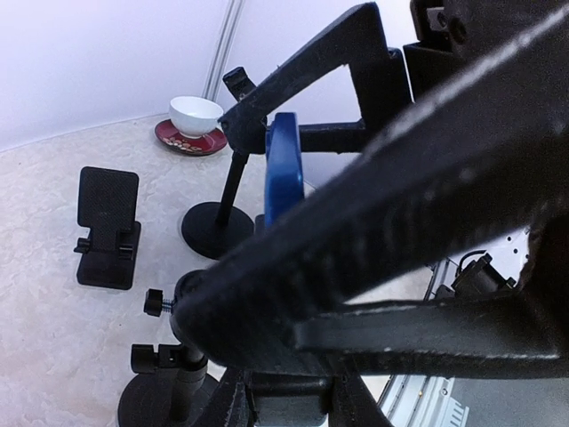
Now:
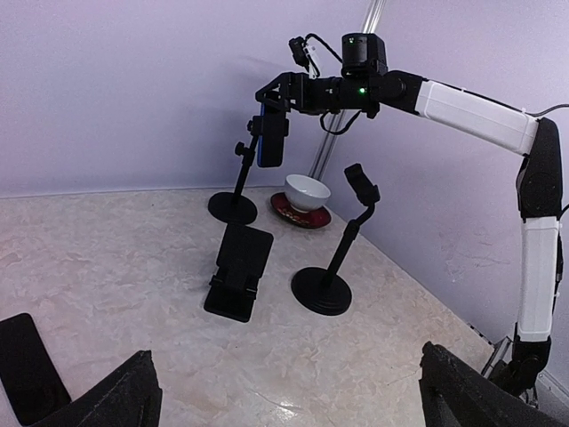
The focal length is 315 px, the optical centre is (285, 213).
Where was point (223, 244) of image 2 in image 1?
[81, 197]
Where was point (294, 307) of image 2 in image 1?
[186, 257]
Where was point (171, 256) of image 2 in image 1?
[38, 222]
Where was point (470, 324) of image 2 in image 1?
hidden
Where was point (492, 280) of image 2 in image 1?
hidden
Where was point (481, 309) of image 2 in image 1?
hidden
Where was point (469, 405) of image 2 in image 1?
on the gripper
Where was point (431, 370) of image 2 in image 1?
on the gripper
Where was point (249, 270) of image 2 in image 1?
[117, 225]
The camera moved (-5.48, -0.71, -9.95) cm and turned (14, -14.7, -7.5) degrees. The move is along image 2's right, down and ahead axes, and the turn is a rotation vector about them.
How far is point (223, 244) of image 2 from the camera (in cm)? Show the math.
In image 1: (81, 197)
Lens distortion: too large to triangulate
Depth ≈ 43.6 cm
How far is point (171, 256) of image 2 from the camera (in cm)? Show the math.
In image 1: (38, 222)
Lens distortion: too large to triangulate
Depth ≈ 50.9 cm
